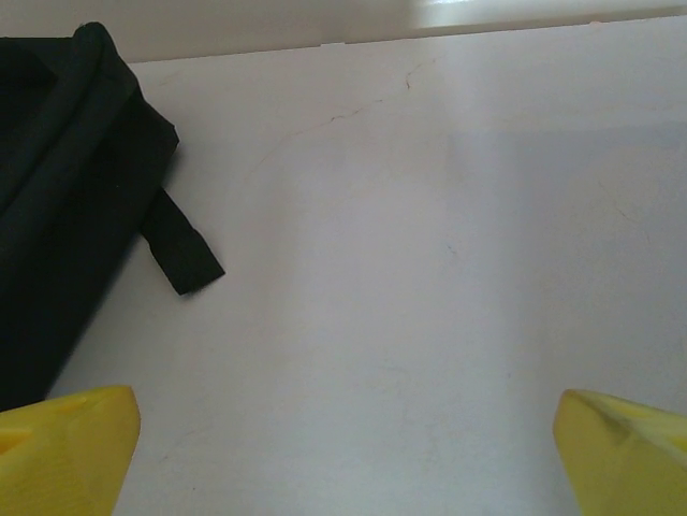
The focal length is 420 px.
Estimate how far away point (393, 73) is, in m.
0.334
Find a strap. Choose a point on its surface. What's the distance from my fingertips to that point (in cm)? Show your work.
Where the fingertips would meet: at (347, 409), depth ≈ 9.4 cm
Strap: at (179, 249), depth ≈ 22.8 cm
Forward = object depth − fingertip depth = 22.8 − 9.4 = 13.4 cm
Right of the fingertips ≈ -8.9 cm
Down from the fingertips ≈ -3.8 cm
Total distance = √(forward² + right² + down²) = √(13.4² + (-8.9)² + (-3.8)²) = 16.5 cm
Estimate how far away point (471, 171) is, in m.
0.246
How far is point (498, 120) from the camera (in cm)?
27.5
